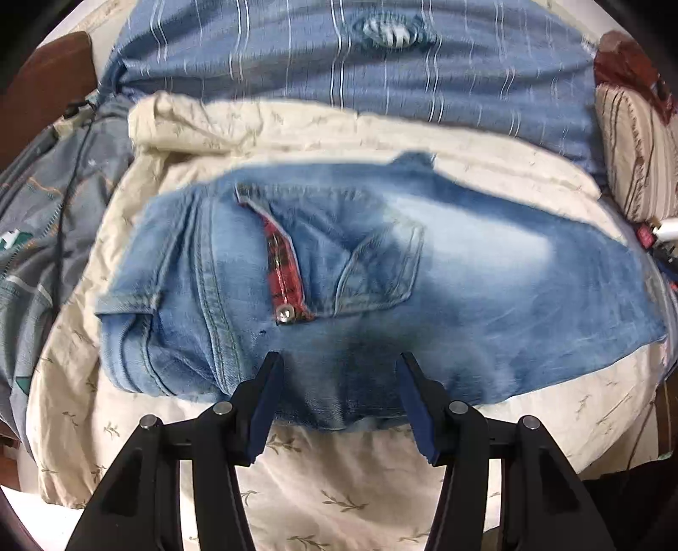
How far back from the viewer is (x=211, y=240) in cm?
14.5

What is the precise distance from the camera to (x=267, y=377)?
0.304 ft

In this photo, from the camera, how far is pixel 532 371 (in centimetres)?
14.1

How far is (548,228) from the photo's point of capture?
0.202 meters

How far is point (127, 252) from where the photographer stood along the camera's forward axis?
137mm

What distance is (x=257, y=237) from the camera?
150 mm

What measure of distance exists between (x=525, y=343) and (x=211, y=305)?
0.203m

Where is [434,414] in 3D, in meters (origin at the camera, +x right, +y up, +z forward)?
(0.031, -0.040, 0.073)

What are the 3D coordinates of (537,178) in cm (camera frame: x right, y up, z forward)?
(30.8, 17.4, 28.6)

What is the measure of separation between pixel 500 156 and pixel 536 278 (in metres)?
0.249

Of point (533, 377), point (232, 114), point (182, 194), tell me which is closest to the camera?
point (533, 377)

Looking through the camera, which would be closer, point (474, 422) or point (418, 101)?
point (474, 422)

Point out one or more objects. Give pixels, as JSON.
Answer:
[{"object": "striped blue sheet", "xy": [339, 64]}]

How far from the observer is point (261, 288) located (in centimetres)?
13.5

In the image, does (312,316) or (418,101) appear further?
(418,101)

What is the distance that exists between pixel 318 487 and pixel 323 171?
23.2 cm

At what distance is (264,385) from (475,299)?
146 millimetres

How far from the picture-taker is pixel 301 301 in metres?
0.134
